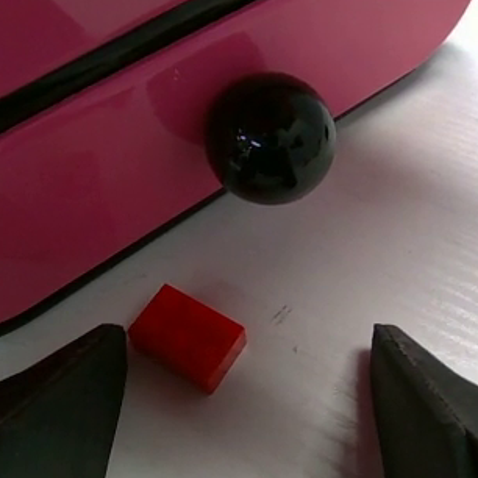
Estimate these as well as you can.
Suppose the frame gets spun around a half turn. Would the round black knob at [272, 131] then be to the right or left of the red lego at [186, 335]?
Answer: left
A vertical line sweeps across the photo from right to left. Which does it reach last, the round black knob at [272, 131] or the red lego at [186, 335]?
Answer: the red lego
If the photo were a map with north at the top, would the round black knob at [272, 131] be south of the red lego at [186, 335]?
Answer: no
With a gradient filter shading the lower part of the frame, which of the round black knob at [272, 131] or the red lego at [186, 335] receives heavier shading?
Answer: the red lego
